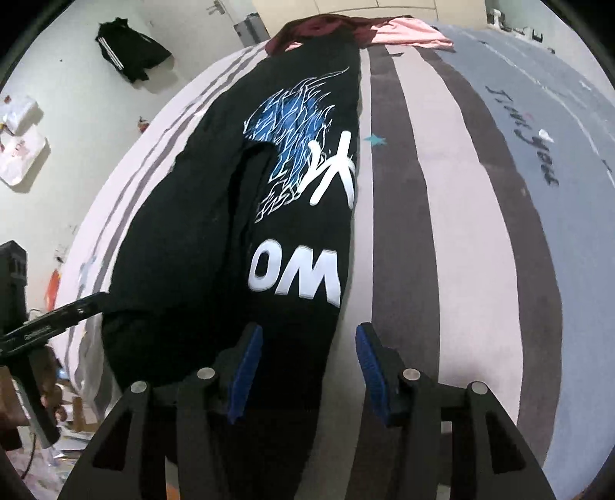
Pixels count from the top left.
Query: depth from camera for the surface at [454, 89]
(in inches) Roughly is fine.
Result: 8 in.
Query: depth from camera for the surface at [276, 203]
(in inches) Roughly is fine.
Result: 7 in.
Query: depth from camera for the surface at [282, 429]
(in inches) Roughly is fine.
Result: 4 in.
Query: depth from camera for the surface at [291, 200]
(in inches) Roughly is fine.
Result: 7 in.
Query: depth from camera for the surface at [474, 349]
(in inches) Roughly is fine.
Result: 4 in.
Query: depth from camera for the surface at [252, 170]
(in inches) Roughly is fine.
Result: 8 in.
